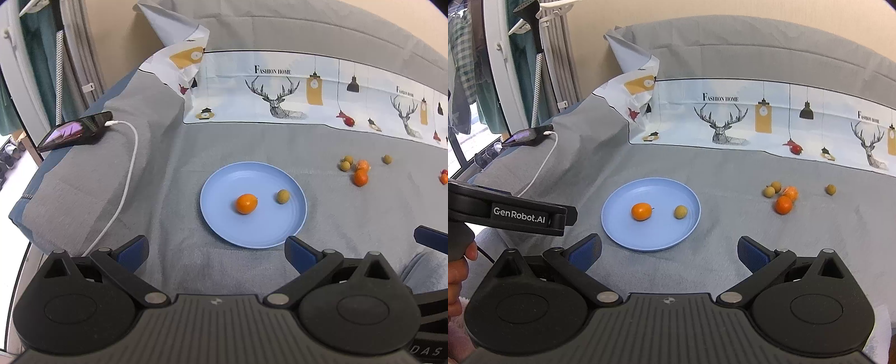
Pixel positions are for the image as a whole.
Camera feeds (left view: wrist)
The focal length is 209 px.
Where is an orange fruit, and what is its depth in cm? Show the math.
Pixel: (247, 203)
Endpoints: (234, 204), (257, 204)
Span in the image = 257 − 234 = 23 px
Actual span ≈ 4.0 cm
Depth = focal length × actual span / span in the image = 209 × 4.0 / 23 = 36.3 cm
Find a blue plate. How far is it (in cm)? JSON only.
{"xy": [261, 235], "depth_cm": 33.4}
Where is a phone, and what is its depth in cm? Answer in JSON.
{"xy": [76, 132], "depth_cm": 27.0}
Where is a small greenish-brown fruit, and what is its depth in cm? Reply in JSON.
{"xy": [282, 196], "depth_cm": 36.9}
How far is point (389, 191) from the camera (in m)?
0.385
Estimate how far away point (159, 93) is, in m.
0.425
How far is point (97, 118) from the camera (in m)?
0.286
